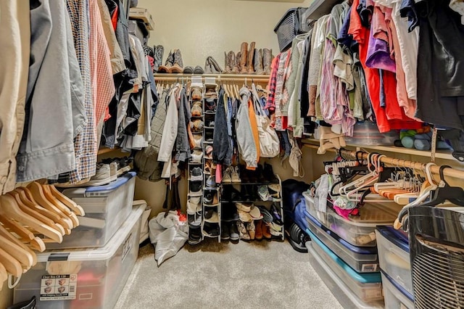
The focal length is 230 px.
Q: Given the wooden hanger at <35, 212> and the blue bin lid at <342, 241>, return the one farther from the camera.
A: blue bin lid
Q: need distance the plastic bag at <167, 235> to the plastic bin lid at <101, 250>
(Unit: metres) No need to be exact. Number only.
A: 0.71
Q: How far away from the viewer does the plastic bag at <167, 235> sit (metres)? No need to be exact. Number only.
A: 1.88
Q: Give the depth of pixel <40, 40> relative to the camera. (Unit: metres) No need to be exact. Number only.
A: 0.67
